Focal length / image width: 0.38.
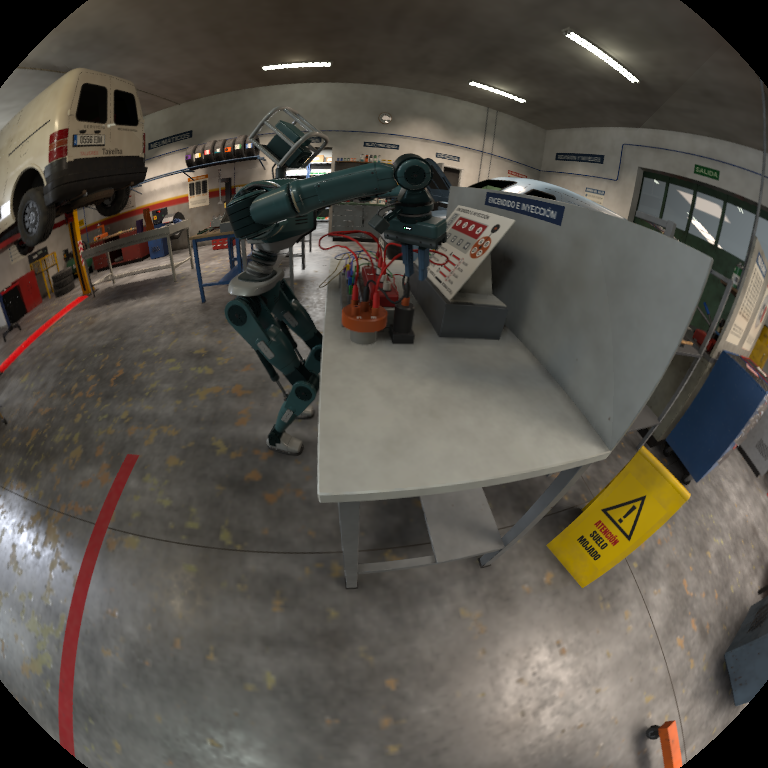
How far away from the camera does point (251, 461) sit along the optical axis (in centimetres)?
135.0

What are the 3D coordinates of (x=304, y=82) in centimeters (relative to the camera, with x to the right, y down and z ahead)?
(-170.4, -646.1, 368.7)

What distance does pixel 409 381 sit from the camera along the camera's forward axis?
661 millimetres

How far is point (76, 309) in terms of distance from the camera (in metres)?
2.847

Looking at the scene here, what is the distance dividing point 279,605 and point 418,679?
0.582m

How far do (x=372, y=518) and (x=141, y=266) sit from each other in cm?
711.1

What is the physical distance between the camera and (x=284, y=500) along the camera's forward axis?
1.207m

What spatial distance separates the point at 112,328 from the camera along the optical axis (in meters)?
2.346

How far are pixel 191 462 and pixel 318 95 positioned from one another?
718.3 cm

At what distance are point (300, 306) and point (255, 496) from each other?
0.899m

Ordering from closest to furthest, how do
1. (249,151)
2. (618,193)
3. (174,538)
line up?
(174,538)
(618,193)
(249,151)

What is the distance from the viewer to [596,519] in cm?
90.0

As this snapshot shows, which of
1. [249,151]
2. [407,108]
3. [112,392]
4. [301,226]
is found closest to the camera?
[301,226]

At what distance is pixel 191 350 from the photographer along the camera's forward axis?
2.088m

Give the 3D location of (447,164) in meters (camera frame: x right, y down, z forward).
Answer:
(1.486, -5.135, 5.387)

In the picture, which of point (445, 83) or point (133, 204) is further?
point (133, 204)

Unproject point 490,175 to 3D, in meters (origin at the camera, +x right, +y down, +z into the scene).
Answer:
(2.624, -5.137, 5.593)

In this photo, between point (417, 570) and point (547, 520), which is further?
point (547, 520)

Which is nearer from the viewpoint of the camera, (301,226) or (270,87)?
(301,226)

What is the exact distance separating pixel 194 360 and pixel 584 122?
794.7 cm

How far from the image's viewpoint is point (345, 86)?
3930 millimetres

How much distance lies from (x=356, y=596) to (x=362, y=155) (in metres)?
7.024

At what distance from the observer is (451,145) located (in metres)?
5.079
